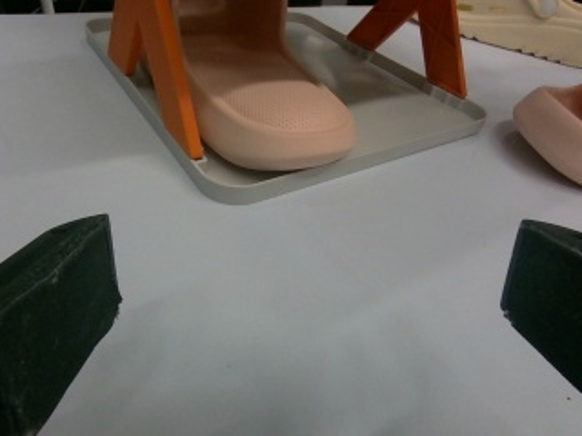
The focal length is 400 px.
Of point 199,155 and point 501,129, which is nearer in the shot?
point 199,155

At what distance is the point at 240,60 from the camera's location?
0.255 m

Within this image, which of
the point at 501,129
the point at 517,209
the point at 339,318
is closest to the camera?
the point at 339,318

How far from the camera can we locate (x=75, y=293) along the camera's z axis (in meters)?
0.073

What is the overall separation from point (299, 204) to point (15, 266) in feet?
0.510

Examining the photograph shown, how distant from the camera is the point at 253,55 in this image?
0.267 metres

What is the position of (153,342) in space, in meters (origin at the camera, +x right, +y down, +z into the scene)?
(-0.050, 0.045, 0.140)

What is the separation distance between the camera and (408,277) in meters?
0.186

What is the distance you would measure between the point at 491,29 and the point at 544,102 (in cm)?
28.9

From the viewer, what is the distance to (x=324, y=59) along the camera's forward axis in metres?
0.369

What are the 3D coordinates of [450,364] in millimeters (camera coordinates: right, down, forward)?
(61, 57, 155)

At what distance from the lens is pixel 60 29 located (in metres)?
0.330

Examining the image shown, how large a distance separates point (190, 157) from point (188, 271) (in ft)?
0.219

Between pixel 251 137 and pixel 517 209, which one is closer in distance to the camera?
pixel 251 137

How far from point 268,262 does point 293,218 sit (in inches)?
1.31

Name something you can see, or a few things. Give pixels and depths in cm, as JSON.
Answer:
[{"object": "pink slipper", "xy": [264, 104], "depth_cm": 20.9}]

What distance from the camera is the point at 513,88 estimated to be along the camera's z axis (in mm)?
404

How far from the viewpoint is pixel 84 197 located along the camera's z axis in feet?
0.616
